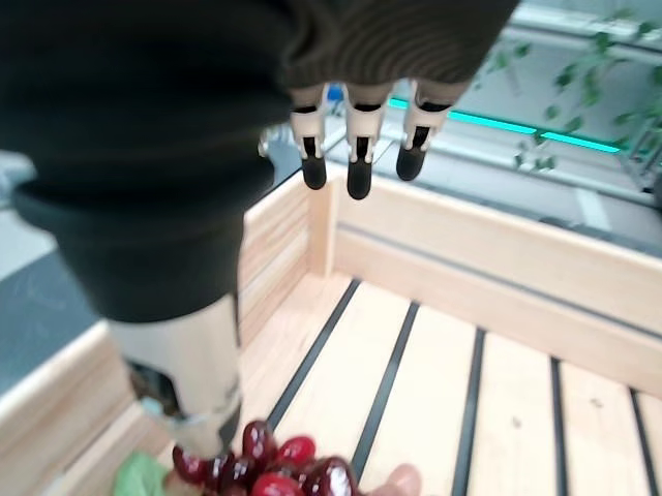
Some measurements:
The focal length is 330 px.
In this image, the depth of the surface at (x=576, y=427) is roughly twenty-four centimetres.
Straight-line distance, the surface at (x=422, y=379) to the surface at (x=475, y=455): six centimetres.
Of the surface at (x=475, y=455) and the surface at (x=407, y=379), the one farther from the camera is the surface at (x=407, y=379).
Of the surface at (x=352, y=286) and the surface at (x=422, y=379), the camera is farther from the surface at (x=352, y=286).
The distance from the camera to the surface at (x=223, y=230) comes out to six centimetres.
